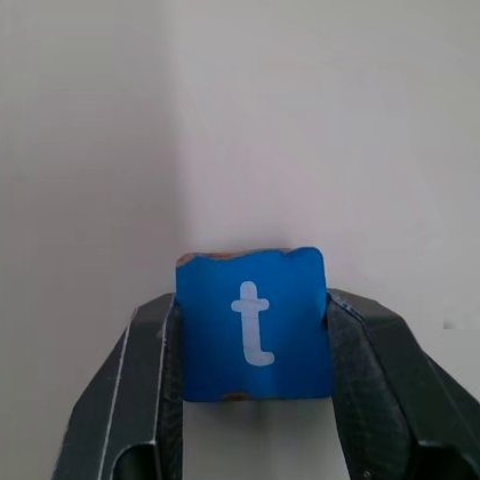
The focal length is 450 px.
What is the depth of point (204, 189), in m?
0.12
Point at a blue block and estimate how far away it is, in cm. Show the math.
Location: (252, 308)
Endpoints: (248, 253), (258, 398)
Span in the image = sqrt((258 - 248)**2 + (398 - 253)**2) = 145 px
Actual span ~ 3.1 cm
Distance = focal length * actual span / span in the image = 450 * 3.1 / 145 = 9.6 cm
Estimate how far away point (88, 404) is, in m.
0.07
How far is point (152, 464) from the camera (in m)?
0.06
